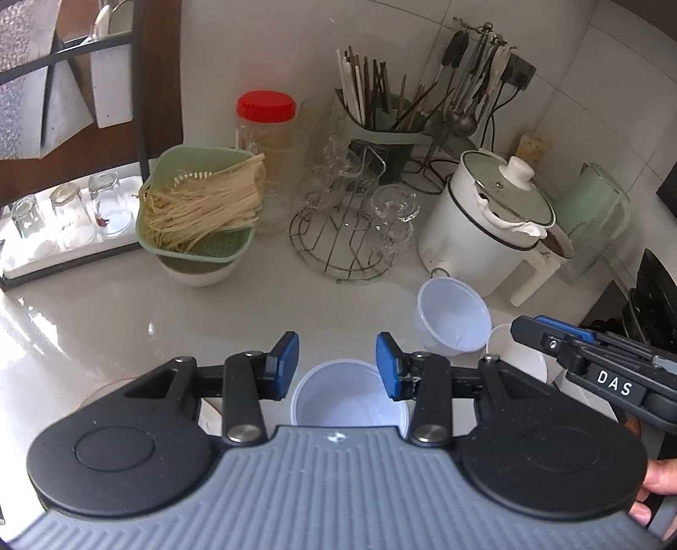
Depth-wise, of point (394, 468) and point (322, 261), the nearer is point (394, 468).
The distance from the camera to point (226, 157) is 34.3 centimetres.
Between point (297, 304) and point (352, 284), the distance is 8.9 centimetres.
